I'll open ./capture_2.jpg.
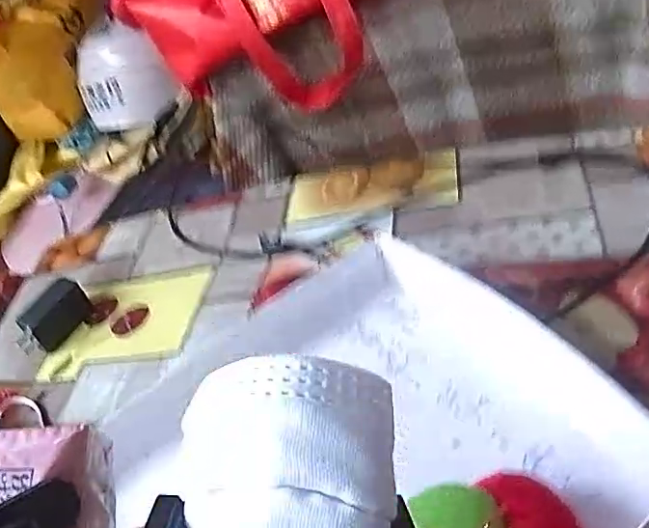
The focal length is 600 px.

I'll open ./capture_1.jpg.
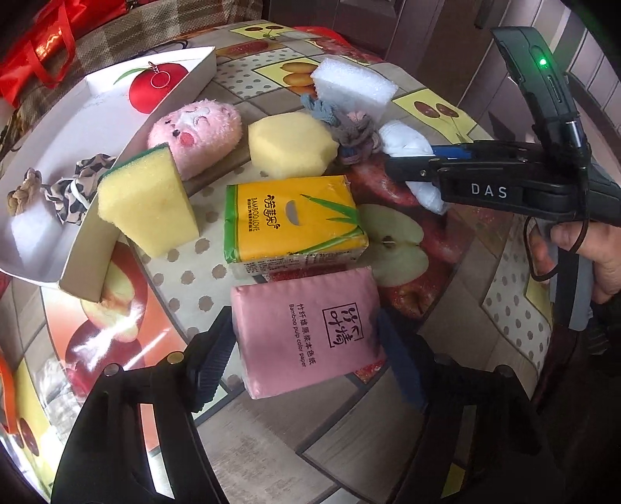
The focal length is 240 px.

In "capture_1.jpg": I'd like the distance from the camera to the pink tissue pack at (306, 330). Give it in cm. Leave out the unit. 9.8
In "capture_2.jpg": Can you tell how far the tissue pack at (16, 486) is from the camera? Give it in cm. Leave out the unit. 17.1
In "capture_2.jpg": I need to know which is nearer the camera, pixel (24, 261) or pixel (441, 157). pixel (441, 157)
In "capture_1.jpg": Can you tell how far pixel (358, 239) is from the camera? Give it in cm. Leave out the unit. 11.7
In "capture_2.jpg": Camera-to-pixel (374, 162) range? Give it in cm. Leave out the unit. 54.7
